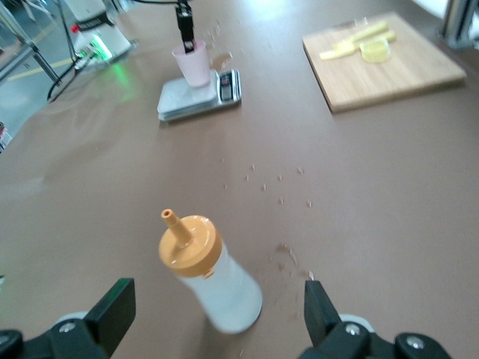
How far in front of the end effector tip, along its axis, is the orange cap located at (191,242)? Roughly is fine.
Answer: Approx. 3 in
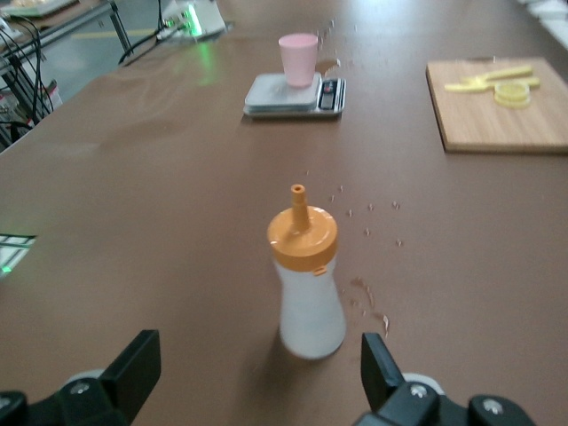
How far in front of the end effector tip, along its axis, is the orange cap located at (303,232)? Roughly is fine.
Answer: Approx. 4 in
